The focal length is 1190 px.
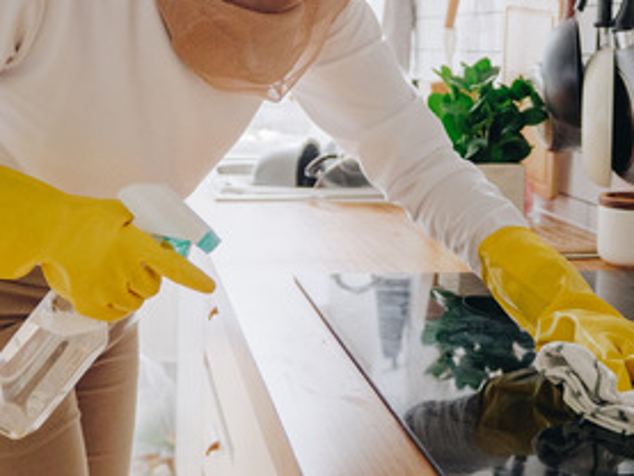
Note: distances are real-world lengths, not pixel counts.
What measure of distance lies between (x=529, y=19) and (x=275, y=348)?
1302 mm

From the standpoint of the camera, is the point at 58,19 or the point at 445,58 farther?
the point at 445,58

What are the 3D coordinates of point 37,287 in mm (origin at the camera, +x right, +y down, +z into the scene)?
(-286, 49, 1241)

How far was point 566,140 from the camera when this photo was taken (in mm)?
2167

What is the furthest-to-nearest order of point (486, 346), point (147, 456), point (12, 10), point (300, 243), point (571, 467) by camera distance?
point (147, 456) > point (300, 243) > point (486, 346) > point (12, 10) > point (571, 467)

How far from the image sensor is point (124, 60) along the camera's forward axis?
46.4 inches

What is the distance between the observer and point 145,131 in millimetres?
1224

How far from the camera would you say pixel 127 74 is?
1.19m

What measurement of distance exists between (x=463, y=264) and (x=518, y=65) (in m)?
0.73

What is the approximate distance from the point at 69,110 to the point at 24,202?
205 millimetres

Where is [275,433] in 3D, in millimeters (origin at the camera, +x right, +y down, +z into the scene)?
(-34, 166, 1031)

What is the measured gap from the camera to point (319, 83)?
4.69 feet

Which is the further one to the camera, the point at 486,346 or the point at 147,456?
the point at 147,456

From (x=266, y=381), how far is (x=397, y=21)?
7.46 ft

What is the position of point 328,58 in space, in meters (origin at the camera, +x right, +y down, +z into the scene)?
(0.01, -0.21, 1.41)

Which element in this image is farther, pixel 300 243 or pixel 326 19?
pixel 300 243

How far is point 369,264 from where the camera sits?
1.74m

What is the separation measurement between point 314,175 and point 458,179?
45.8 inches

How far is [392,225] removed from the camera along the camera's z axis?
2.12m

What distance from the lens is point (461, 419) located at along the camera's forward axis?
1.01m

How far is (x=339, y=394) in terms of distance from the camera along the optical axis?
1.09 meters

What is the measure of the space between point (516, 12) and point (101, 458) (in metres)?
1.37

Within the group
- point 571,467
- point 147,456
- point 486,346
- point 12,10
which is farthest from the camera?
point 147,456
